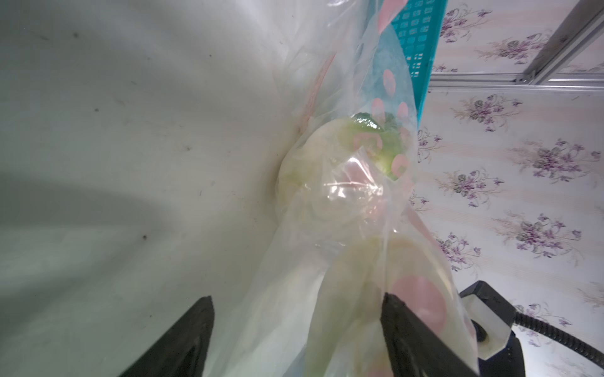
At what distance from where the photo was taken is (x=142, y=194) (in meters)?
0.098

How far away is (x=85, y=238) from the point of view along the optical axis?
3.29 inches

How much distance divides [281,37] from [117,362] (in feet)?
0.678

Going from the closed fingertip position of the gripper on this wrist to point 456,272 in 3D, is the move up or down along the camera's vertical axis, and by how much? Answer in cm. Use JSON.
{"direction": "down", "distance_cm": 22.2}

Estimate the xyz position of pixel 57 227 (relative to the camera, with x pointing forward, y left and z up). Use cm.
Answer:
(7.6, 8.7, -1.4)

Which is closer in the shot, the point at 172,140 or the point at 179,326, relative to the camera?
the point at 179,326

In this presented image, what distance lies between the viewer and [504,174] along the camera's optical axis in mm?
670

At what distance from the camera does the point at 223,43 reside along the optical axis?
11.6cm

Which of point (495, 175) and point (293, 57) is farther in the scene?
point (495, 175)

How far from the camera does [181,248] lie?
123 millimetres

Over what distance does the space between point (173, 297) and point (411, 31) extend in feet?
1.222

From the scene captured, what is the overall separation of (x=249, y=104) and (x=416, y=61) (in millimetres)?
252

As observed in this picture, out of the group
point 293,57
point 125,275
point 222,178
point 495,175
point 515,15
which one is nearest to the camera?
point 125,275

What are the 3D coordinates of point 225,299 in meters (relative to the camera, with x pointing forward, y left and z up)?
(0.168, 0.058, -0.085)

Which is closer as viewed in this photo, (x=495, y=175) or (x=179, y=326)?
(x=179, y=326)

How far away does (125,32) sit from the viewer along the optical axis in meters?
0.080

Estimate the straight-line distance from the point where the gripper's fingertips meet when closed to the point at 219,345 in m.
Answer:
0.127

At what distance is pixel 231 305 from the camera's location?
177 mm

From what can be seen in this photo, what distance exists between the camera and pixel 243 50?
129mm

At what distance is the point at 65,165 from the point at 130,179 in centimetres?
2.1

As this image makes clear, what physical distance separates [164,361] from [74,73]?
0.092m

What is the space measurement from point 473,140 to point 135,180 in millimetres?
911

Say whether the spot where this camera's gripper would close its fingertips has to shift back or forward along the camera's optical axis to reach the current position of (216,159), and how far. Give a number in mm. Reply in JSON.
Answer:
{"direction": "forward", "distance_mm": 35}

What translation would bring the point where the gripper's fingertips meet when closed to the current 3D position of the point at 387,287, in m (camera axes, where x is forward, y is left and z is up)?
(0.021, -0.048, -0.002)

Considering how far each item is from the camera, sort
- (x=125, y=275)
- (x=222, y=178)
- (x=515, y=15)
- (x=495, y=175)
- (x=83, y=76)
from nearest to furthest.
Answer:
(x=83, y=76) → (x=125, y=275) → (x=222, y=178) → (x=515, y=15) → (x=495, y=175)

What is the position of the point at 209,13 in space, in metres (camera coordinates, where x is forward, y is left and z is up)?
(0.106, 0.044, 0.081)

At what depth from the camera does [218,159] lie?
0.131 m
